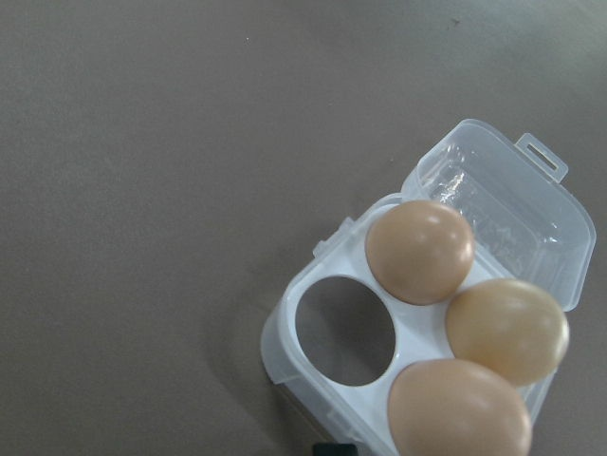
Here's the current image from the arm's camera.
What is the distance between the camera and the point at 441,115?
approximately 310 millimetres
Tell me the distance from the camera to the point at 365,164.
approximately 259 millimetres
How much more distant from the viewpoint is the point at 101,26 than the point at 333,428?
approximately 74 millimetres
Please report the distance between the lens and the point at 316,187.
approximately 238 millimetres
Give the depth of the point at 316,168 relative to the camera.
approximately 244 millimetres
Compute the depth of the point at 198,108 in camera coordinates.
approximately 235 millimetres
